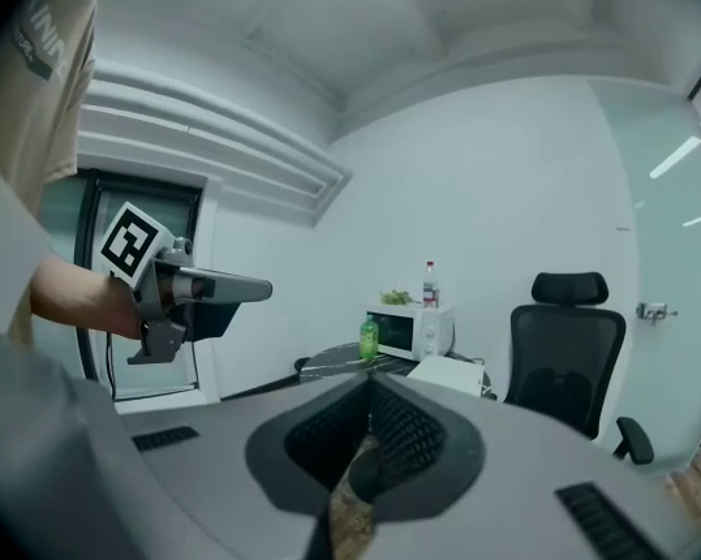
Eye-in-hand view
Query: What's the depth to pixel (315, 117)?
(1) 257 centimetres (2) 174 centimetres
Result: 2
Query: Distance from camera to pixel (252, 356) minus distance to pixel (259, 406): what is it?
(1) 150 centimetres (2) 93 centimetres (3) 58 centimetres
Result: 1
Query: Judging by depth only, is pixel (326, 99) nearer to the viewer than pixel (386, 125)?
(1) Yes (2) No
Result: 2
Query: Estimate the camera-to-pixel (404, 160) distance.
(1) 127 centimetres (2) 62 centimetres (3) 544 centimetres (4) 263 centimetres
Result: 1
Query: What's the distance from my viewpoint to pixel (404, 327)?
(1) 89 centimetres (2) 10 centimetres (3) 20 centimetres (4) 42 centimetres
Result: 1
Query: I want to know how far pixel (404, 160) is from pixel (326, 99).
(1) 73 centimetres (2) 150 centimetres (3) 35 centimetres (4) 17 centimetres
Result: 2
